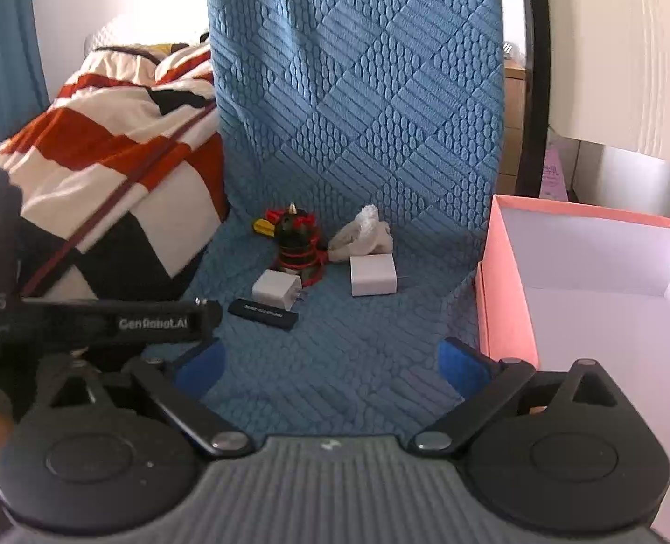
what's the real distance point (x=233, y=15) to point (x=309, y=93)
12.9 centimeters

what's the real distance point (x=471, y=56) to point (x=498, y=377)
31.1 centimeters

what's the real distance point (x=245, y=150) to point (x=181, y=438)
39.5 centimeters

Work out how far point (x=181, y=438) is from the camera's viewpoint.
5.5 centimeters

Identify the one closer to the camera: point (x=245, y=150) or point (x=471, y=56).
Point (x=471, y=56)

